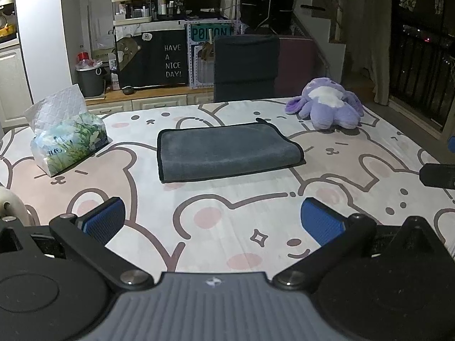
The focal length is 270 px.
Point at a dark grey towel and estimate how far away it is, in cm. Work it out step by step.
Position in the image: (227, 150)
Edge pixels: (157, 155), (298, 144)
Span in the image = √((298 - 157)² + (155 - 144)²) = 141 px
True span ≈ 30.8 cm
Distance from the camera = focal length × true span / span in the image = 270 × 30.8 / 141 = 59.0 cm
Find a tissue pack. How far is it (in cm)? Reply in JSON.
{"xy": [69, 141], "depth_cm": 52.3}
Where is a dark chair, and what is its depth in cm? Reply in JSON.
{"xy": [245, 68], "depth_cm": 145.1}
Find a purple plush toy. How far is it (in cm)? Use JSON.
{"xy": [327, 109], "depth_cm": 67.1}
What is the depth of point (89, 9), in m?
2.161
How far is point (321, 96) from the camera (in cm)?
73.1
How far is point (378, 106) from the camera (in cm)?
271.9
